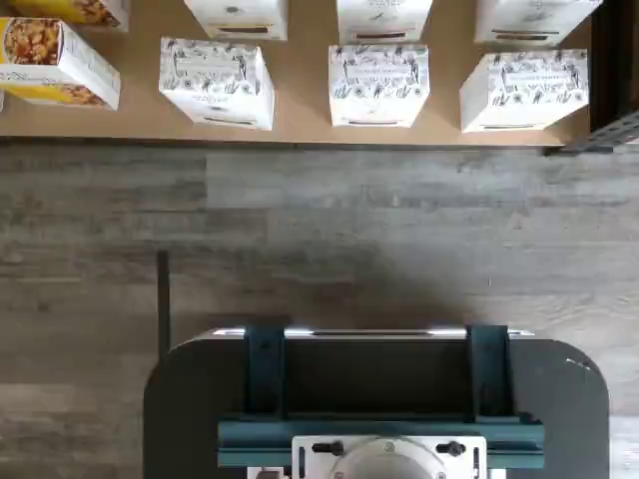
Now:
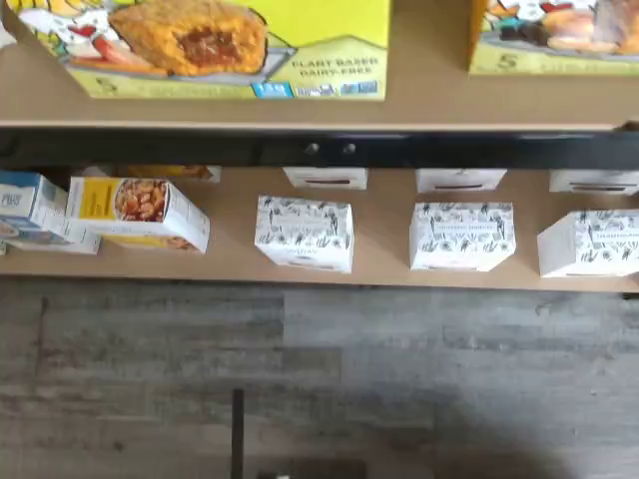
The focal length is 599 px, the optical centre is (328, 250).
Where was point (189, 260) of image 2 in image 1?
[100, 118]
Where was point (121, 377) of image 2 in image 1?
[41, 241]
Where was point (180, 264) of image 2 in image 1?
[91, 122]
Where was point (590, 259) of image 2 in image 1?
[502, 103]
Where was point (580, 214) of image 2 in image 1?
[494, 56]
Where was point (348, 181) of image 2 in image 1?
[266, 29]
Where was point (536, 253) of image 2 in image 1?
[458, 109]
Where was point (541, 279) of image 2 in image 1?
[462, 135]
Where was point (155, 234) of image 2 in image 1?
[54, 82]
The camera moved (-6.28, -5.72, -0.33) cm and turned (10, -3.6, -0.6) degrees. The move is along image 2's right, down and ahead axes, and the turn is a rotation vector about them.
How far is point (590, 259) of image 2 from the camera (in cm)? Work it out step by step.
Match in image 1: (502, 103)
Lens distortion: small
With the camera's turn undone = (502, 103) rotated by (-10, 3.6, 0.6) degrees = (539, 211)
Parallax in x = 539 - 590 = -51 px
Pixels from centre = 539 - 328 = 211 px
Depth = (focal length × move right - pixels from centre × move ahead) / parallax = (599 × (-6.28) - 211 × (-0.33)) / (-51) = (-3761.72 - (-69.63)) / (-51) = -3692.09 / (-51) = 72.4 cm
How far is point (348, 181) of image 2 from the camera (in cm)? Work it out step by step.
Match in image 1: (266, 29)
Lens distortion: small
With the camera's turn undone = (266, 29) rotated by (-10, 3.6, 0.6) degrees = (308, 142)
Parallax in x = 308 - 348 = -40 px
Pixels from centre = 308 - 328 = -20 px
Depth = (focal length × move right - pixels from centre × move ahead) / parallax = (599 × (-6.28) - (-20) × (-0.33)) / (-40) = (-3761.72 - 6.6) / (-40) = -3768.32 / (-40) = 94.2 cm
